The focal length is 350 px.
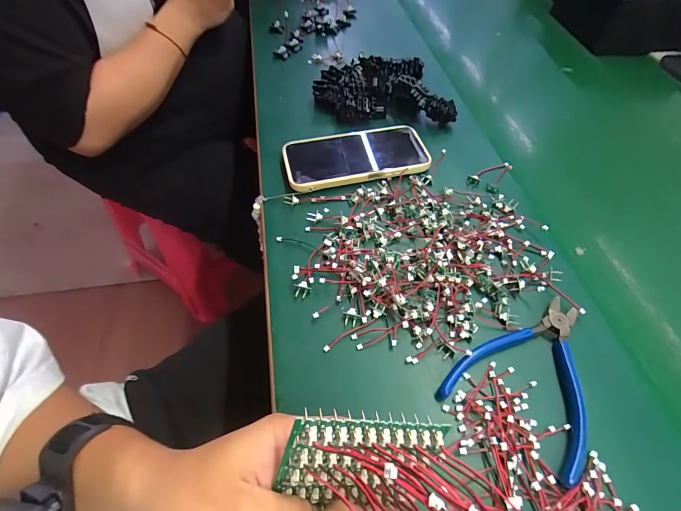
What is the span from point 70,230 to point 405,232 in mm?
1344

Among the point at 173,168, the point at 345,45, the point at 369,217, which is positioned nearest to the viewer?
the point at 369,217

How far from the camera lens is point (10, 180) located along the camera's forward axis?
1.347m

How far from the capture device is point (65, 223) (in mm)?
1242

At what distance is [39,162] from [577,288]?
176.5 cm

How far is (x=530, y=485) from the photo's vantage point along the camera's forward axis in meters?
0.242

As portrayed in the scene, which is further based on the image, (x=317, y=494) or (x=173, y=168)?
(x=173, y=168)

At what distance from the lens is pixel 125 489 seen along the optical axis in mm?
191

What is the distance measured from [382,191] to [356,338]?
0.174 metres

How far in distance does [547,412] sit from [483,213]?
0.199 meters

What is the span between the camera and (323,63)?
57.1 cm

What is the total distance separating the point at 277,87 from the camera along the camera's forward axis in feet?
1.767

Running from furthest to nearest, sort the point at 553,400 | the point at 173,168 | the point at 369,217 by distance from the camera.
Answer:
1. the point at 173,168
2. the point at 369,217
3. the point at 553,400

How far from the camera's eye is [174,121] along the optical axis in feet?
2.034

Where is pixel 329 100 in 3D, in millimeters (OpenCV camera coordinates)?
(-14, -213, 489)

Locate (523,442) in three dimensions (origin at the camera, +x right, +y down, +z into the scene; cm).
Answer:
(13.3, 13.6, 25.7)

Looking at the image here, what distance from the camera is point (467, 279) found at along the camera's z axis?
0.331 m

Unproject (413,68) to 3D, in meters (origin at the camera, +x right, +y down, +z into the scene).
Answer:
(0.112, -0.287, 0.545)

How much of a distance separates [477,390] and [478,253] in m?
0.131

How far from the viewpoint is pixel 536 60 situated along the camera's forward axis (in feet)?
3.566

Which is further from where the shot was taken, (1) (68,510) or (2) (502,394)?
(2) (502,394)

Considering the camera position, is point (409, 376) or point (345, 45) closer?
point (409, 376)

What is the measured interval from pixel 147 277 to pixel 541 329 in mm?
1171
